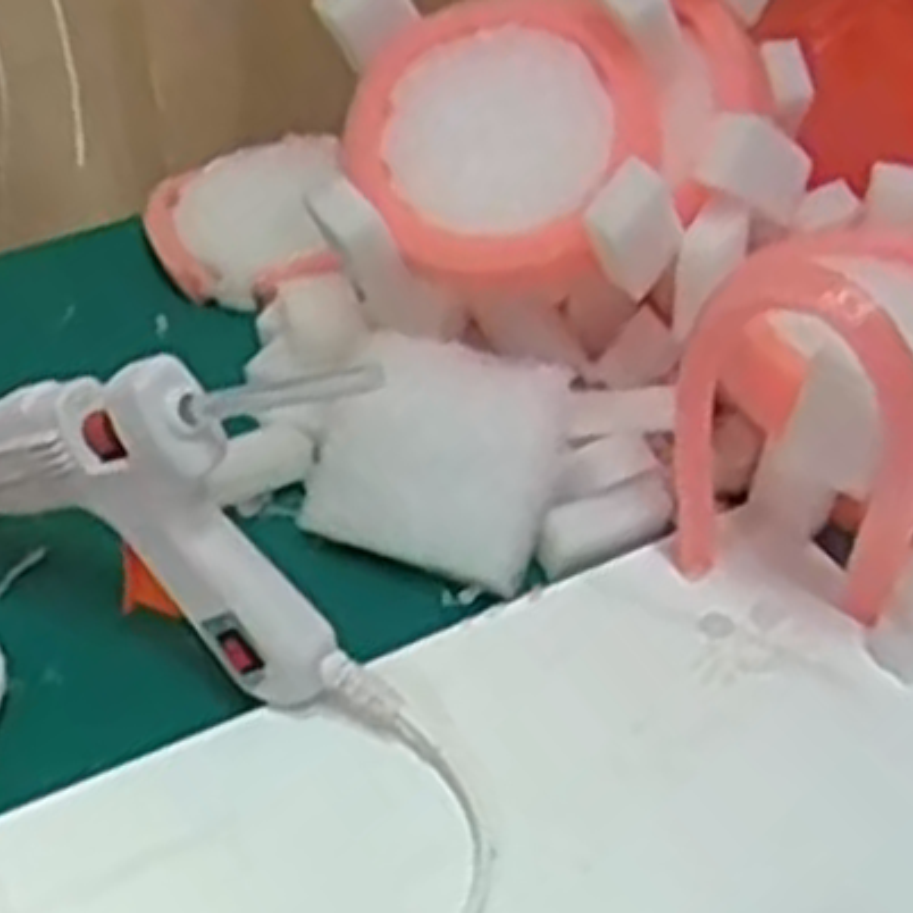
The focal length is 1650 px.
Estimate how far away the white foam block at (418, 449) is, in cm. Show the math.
Edges: (327, 415), (556, 491)
Physical size ~ 8.0 cm
Size in the image = sqrt((556 - 327)**2 + (491 - 415)**2) = 241 px
Depth = focal length * physical size / size in the image = 1650 * 8.0 / 241 = 54.8 cm
